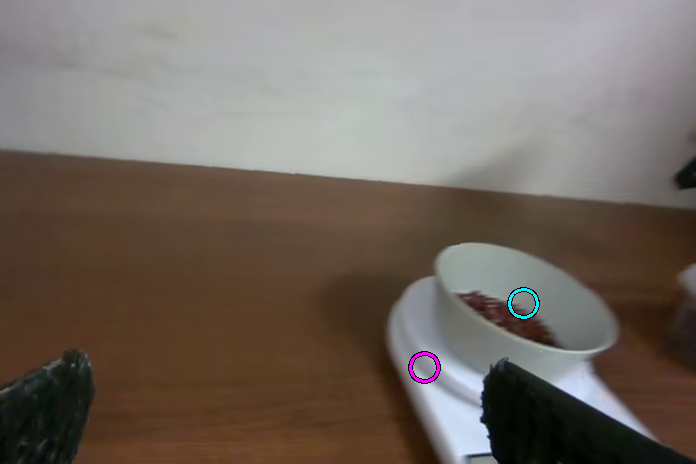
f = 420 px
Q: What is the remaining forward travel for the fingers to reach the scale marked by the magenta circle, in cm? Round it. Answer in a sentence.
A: The axial distance from the jaws to the scale marked by the magenta circle is 16 cm.
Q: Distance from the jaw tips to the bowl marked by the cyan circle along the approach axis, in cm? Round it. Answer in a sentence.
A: Counting only the direction the gripper points, the bowl marked by the cyan circle is ahead of the jaw tips by 22 cm.
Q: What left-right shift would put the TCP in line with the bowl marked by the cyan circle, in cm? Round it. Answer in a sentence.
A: The lateral offset of the bowl marked by the cyan circle from the gripper fingertips is 19 cm right.
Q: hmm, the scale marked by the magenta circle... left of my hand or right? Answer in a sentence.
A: The scale marked by the magenta circle lies to the gripper's right.
